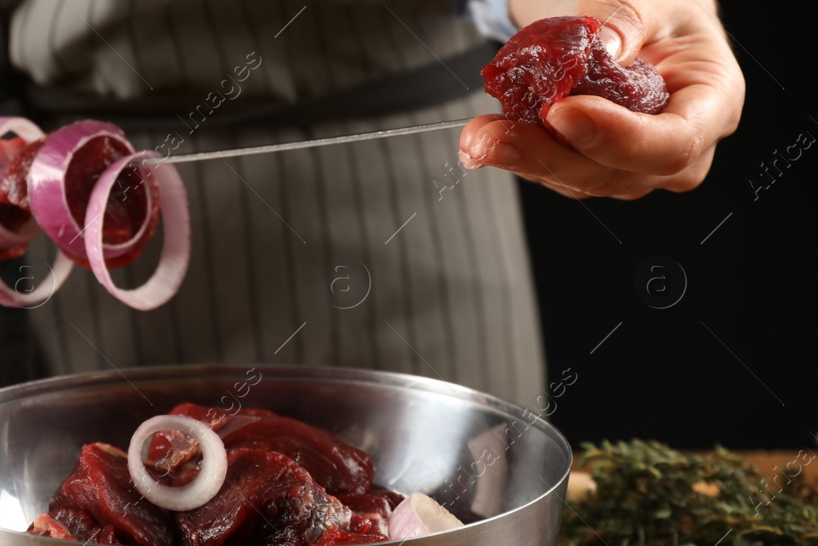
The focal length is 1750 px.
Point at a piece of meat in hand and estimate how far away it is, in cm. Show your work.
Position in the image: (567, 71)
Endpoints: (486, 65), (663, 78)
Span in the image = √((663 - 486)² + (78 - 65)²) = 177 px
Real span ≈ 5.7 cm
Depth = focal length × real span / span in the image = 1750 × 5.7 / 177 = 56.4 cm
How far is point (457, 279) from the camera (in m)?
0.820
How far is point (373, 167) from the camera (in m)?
0.813
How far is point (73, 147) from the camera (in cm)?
61.6
